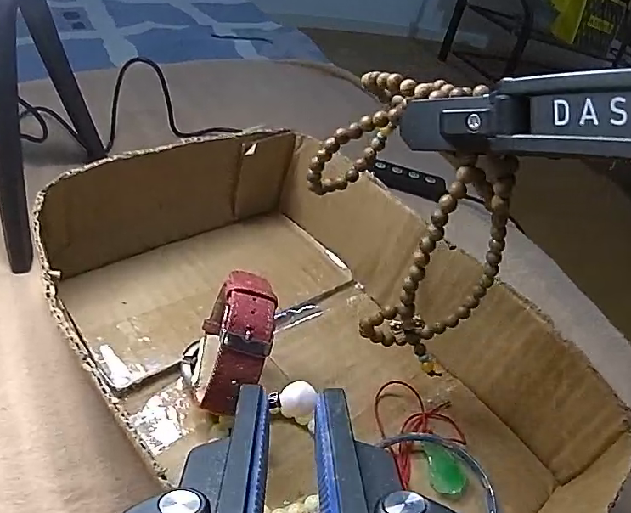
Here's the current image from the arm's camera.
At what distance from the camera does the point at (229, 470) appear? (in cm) 8.7 centimetres
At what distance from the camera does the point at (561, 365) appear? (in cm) 22.6 centimetres
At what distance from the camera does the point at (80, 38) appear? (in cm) 54.8 centimetres
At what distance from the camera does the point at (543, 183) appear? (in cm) 131.8 centimetres
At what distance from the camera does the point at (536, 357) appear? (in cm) 23.7 centimetres
